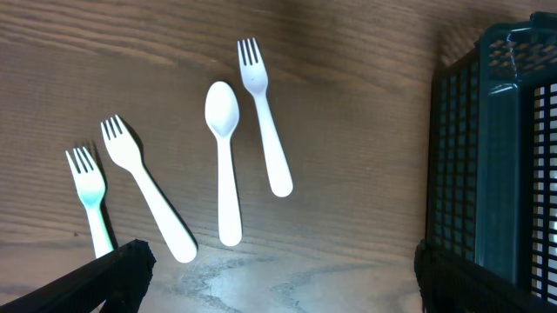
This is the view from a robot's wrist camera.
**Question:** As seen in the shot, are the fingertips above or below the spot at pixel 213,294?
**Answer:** Above

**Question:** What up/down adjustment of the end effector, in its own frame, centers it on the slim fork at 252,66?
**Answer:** 29 mm up

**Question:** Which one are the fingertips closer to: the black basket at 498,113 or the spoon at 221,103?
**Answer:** The spoon

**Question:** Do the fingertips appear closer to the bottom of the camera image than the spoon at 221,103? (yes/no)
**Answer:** Yes

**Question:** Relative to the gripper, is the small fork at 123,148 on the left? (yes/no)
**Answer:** Yes

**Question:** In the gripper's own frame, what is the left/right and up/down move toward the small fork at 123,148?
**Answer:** 151 mm to the left; 39 mm down

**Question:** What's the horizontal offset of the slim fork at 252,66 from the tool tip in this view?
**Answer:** 28 mm to the left

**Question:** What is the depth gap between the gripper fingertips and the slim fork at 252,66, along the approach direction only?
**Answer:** 226 mm

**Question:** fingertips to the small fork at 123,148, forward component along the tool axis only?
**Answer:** 175 mm

